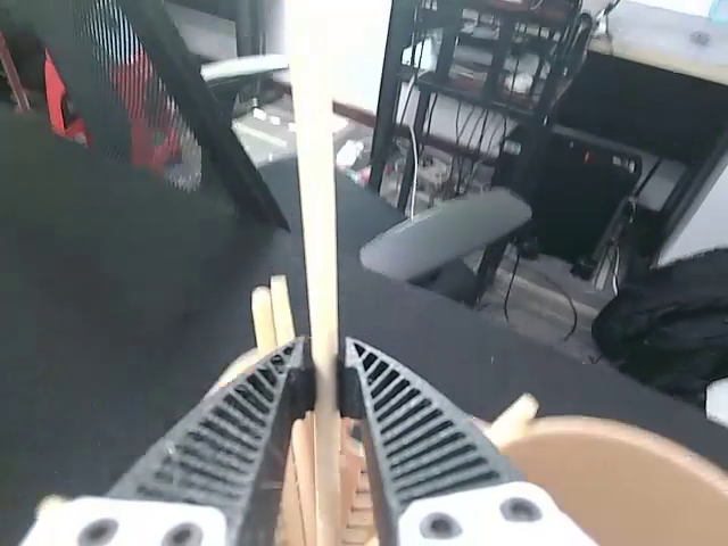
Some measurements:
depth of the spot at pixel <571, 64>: 102.4 cm
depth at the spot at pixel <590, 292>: 153.4 cm
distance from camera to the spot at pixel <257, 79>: 91.4 cm
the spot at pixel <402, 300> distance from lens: 40.4 cm
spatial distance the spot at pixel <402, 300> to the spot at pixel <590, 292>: 130.7 cm
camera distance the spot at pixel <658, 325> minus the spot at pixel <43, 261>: 76.3 cm
